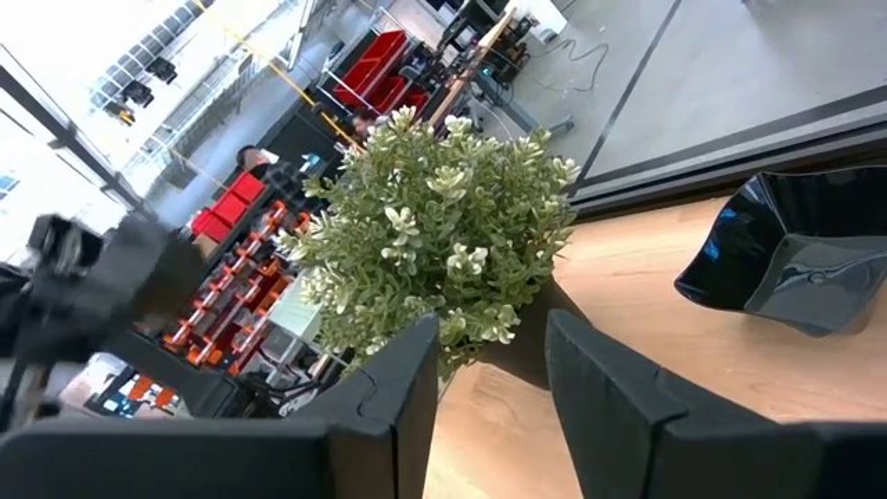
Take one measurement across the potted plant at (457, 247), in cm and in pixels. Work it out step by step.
Actual size: about 15.5 cm
Endpoints: (312, 221), (552, 264)
Size in the image = sqrt((552 - 312)^2 + (264 - 221)^2) = 244 px
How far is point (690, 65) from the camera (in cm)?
222.9
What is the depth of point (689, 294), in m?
0.253
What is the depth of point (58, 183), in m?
3.083
